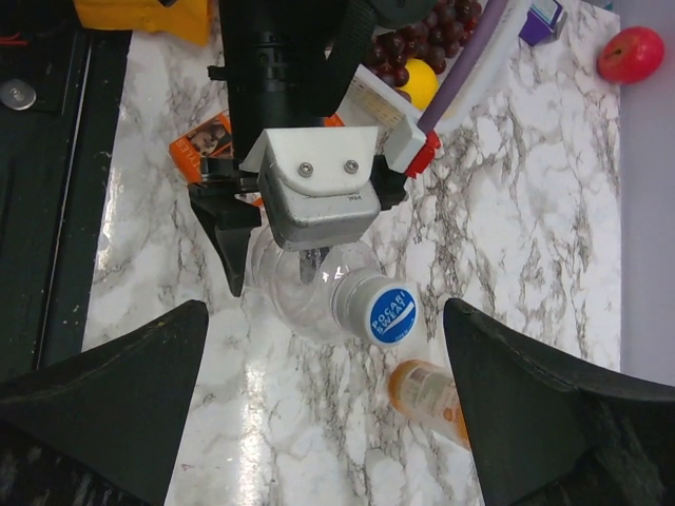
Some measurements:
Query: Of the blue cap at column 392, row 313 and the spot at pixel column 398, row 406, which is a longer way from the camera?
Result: It would be the spot at pixel column 398, row 406.
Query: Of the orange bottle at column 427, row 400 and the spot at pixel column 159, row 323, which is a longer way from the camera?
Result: It would be the orange bottle at column 427, row 400.
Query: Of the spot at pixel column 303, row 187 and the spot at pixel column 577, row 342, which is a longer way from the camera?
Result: It would be the spot at pixel column 577, row 342.
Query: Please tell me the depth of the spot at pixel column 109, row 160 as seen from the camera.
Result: Looks like 0.422m.
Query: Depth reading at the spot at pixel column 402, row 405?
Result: 0.448m.
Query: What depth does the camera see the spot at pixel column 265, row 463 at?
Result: That's 0.439m.
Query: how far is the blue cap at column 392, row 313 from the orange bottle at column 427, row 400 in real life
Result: About 0.259m.
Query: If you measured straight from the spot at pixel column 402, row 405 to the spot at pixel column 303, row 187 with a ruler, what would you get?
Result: The distance is about 0.356m.
